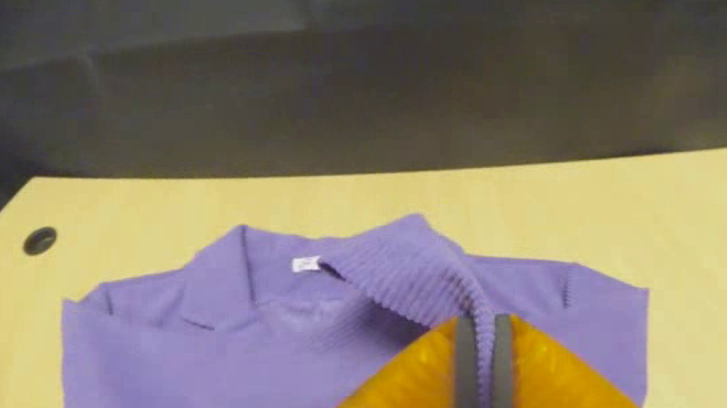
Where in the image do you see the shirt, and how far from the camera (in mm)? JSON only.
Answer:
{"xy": [216, 356], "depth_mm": 284}

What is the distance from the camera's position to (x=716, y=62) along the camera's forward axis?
0.382 meters

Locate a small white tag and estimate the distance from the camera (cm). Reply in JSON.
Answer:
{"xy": [307, 264], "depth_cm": 37.6}

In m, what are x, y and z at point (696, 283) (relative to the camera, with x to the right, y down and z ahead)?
(0.294, 0.099, 0.300)

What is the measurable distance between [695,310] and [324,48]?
0.472 m

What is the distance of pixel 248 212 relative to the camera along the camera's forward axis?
0.486 meters

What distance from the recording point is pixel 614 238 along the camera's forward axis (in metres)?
0.374

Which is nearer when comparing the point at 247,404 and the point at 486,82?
the point at 247,404

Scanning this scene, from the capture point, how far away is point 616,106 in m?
0.445

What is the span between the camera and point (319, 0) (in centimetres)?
40.2

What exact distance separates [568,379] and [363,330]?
203 millimetres

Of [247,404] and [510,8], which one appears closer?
[247,404]

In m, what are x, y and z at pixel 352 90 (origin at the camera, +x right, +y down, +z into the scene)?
(-0.015, -0.143, 0.465)

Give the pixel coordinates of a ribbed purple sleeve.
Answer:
(416, 270)

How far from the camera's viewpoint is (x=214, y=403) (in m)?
0.246

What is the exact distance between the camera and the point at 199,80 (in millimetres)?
475

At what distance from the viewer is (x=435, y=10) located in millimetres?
397

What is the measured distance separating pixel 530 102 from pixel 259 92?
32.0cm

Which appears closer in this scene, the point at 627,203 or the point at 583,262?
the point at 583,262

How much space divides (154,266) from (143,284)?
5.6 centimetres
